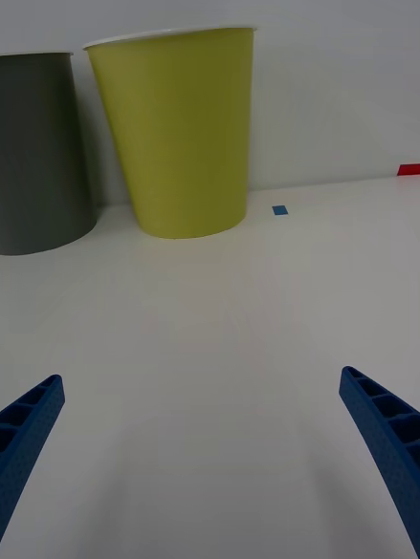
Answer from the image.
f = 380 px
[INFO] pixel x=78, y=440 range from camera: 23.3 centimetres
[INFO] closest to lens, pixel x=190, y=193 or pixel x=296, y=505: pixel x=296, y=505
[INFO] pixel x=139, y=127 ↔ pixel x=296, y=505 distance: 38.9 centimetres
[INFO] pixel x=139, y=127 distance from lens: 42.1 centimetres
[INFO] pixel x=42, y=272/pixel x=369, y=470 farther from lens: pixel x=42, y=272
